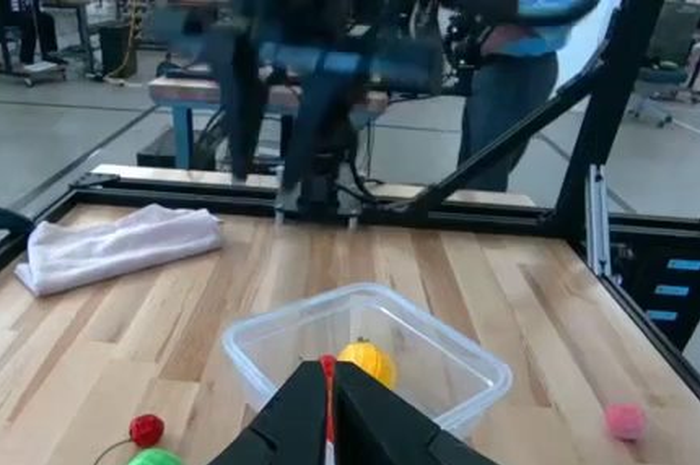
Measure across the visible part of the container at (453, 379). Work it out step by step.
True size ≈ 21.6 cm
Opposite edges: (223, 335), (511, 374)
Size in the image = sqrt((511 - 223)^2 + (374 - 335)^2) = 291 px
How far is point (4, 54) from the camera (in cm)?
518.4
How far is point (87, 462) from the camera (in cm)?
39.0
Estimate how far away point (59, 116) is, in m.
4.582
